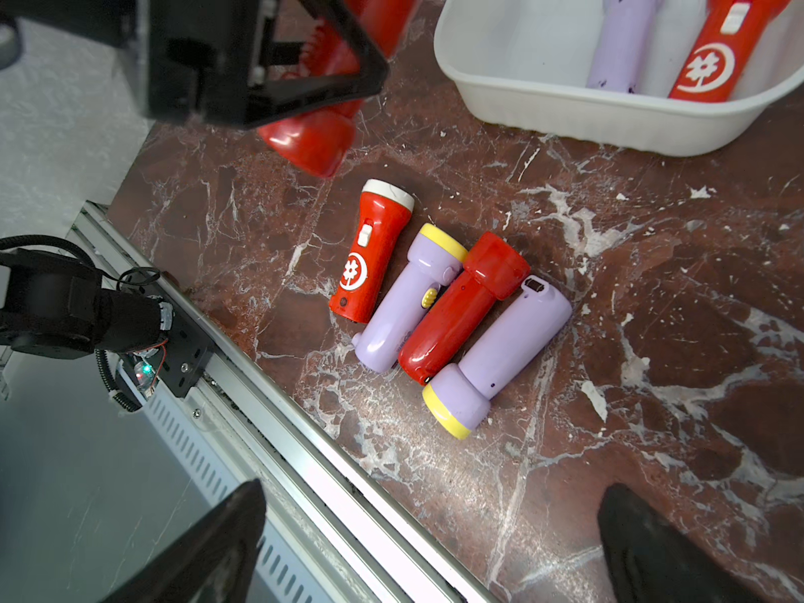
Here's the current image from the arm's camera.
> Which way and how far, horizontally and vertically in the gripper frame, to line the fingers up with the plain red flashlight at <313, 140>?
Left by 60 mm, then up by 80 mm.
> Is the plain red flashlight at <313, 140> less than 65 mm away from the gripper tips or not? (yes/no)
No.
